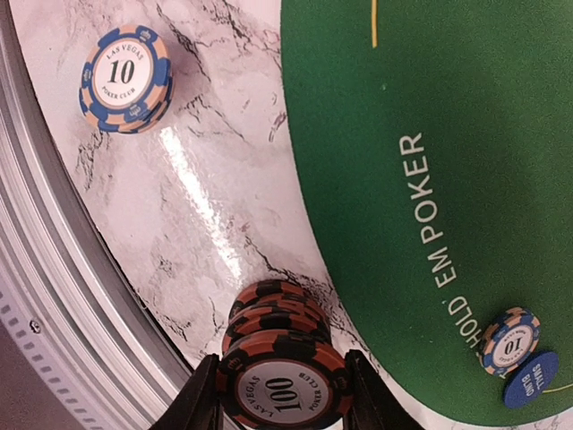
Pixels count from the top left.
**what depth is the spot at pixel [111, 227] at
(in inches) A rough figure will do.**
5 inches

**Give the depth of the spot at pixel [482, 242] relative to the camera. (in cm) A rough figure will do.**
12 centimetres

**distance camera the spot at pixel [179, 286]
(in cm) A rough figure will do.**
14 centimetres

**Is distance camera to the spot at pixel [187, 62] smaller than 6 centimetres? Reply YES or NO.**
NO

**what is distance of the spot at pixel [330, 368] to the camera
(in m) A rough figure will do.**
0.07 metres

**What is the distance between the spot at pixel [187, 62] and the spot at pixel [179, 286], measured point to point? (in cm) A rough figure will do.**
10 centimetres

